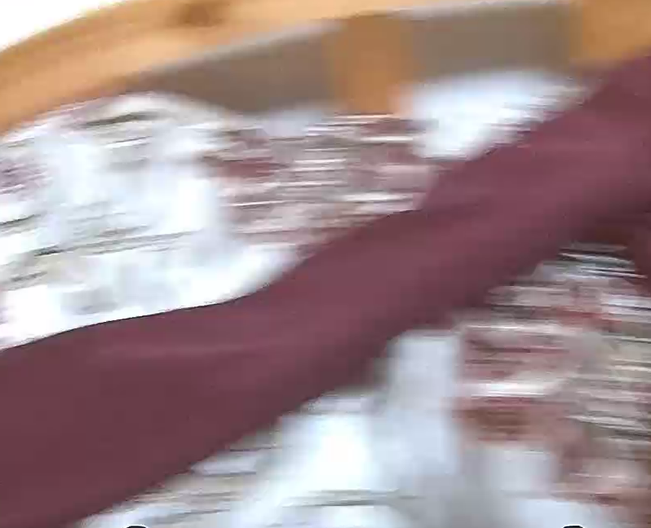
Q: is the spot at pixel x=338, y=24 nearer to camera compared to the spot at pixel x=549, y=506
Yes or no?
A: No.
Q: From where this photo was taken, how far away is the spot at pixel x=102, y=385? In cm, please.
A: 25.6
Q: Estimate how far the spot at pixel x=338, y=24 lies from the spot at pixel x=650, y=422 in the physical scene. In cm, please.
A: 32.0
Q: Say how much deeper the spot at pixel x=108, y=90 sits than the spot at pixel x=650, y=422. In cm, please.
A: 18.6
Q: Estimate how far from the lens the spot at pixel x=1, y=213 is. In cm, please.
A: 31.9
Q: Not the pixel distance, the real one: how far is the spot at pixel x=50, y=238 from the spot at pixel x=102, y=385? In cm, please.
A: 11.4
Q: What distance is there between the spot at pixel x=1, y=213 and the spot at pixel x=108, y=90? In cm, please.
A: 12.5
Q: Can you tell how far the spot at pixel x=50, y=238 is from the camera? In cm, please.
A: 32.5
